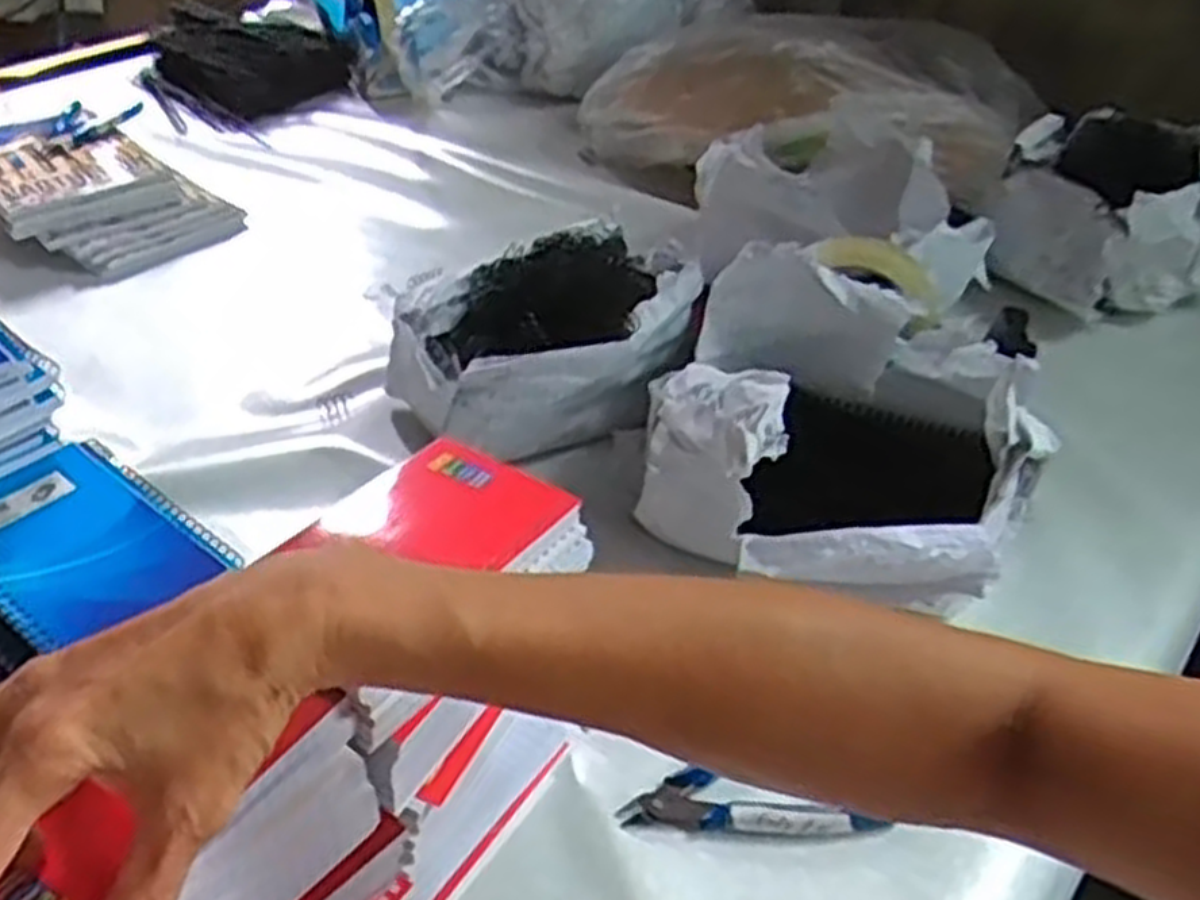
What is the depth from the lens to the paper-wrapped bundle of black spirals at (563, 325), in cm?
71.3
